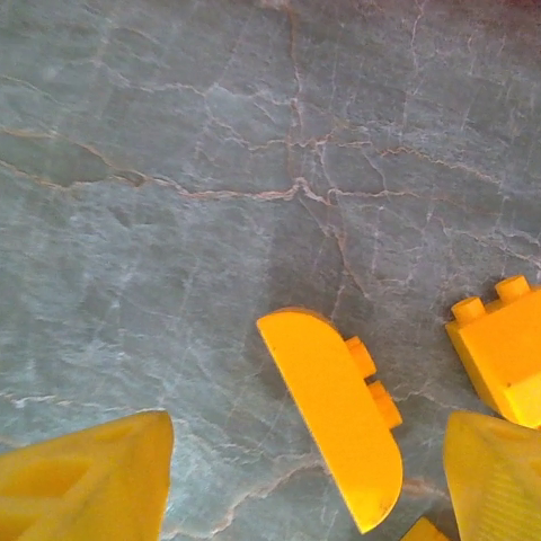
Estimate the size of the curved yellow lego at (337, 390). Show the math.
Actual size ≈ 5.8 cm
Edges: (297, 309), (395, 504)
Size in the image = √((395 - 297)² + (504 - 309)²) = 218 px
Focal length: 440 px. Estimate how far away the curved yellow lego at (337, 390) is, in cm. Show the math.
Distance from the camera = focal length × actual size / size in the image = 440 × 5.8 / 218 = 11.7 cm
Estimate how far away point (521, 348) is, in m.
0.124
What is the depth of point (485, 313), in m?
0.138
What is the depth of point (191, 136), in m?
0.154
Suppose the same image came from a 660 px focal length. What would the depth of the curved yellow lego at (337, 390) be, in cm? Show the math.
Distance from the camera = focal length × actual size / size in the image = 660 × 5.8 / 218 = 17.6 cm
